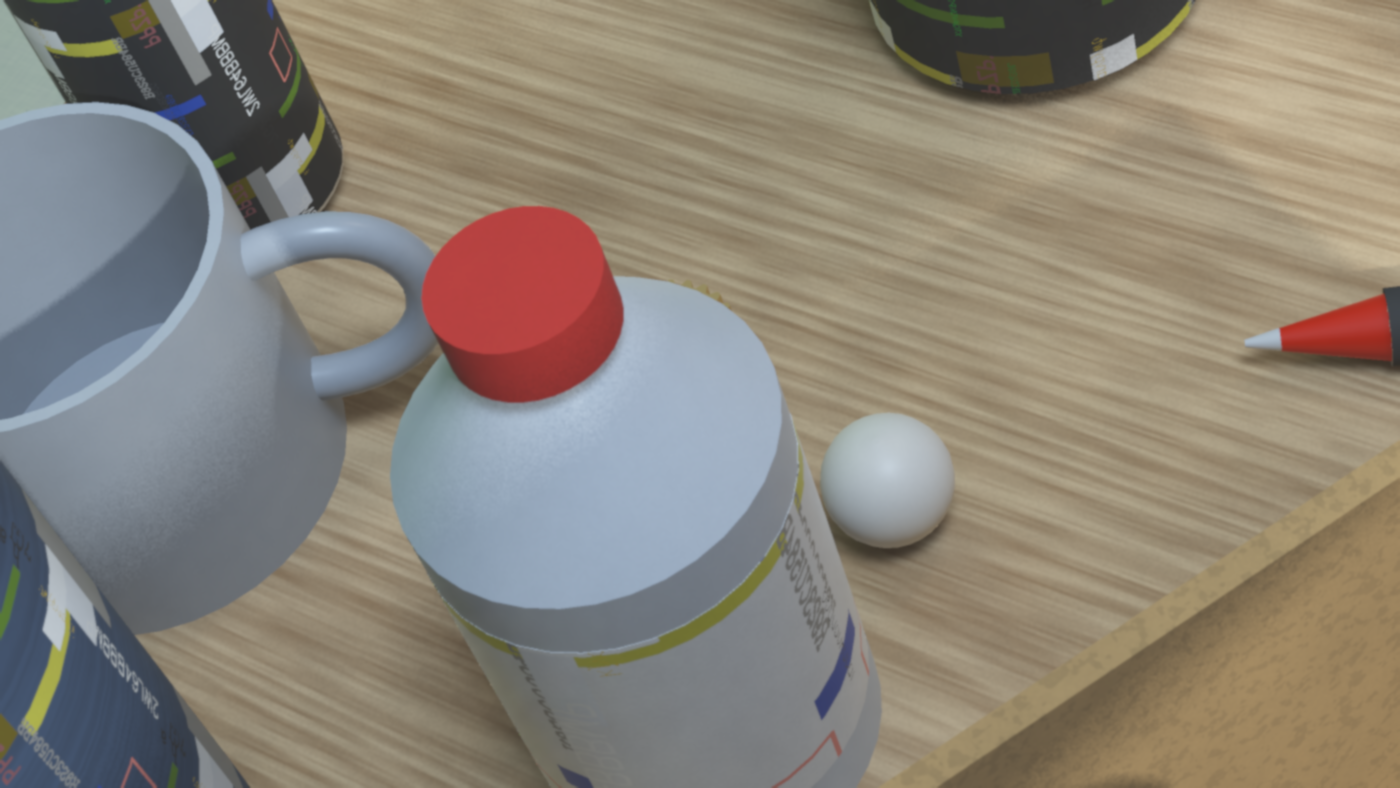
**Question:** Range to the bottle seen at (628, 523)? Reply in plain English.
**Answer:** Relative to the camera, the bottle seen at (628, 523) sits at a depth of 42.1 centimetres.

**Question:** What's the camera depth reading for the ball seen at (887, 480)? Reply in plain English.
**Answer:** The ball seen at (887, 480) has a depth from the camera of 51.6 centimetres.

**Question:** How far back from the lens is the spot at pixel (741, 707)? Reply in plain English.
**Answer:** The distance between the camera and the spot at pixel (741, 707) comes out to 45.9 centimetres.

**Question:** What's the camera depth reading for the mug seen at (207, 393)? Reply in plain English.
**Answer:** The depth at the mug seen at (207, 393) is 52.9 centimetres.

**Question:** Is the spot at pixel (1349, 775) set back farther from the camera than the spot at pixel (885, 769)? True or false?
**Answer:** false

